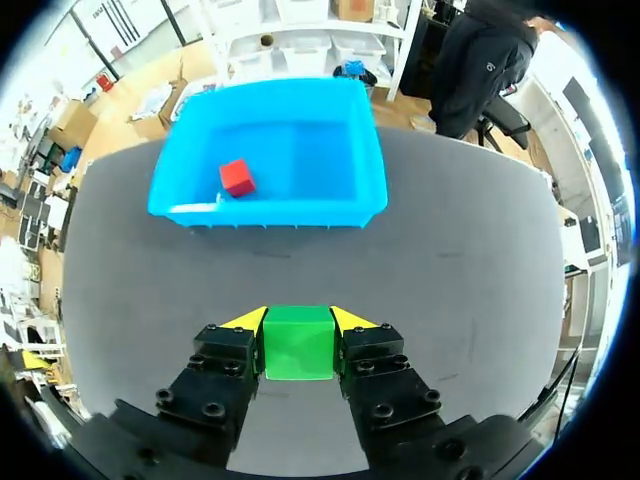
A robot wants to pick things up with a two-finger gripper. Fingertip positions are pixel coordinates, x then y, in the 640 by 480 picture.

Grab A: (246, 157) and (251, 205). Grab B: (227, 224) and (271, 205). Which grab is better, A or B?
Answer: A

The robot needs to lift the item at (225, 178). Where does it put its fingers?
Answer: [[220, 190], [261, 174]]

